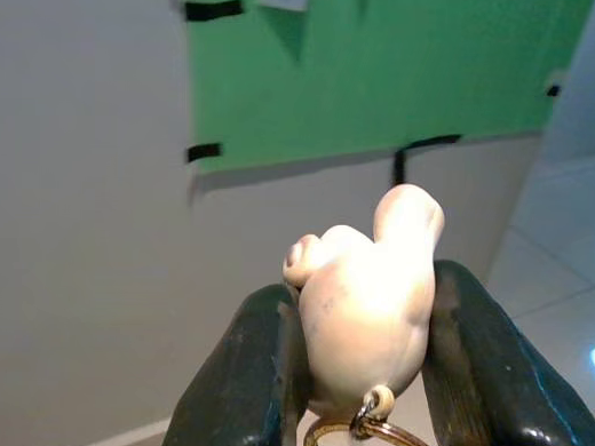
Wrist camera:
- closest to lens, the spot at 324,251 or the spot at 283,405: The spot at 283,405
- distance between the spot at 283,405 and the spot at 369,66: 554 millimetres
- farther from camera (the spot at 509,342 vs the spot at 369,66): The spot at 369,66
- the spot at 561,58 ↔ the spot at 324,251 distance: 793 millimetres
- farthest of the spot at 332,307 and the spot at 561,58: The spot at 561,58
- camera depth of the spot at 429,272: 81 millimetres
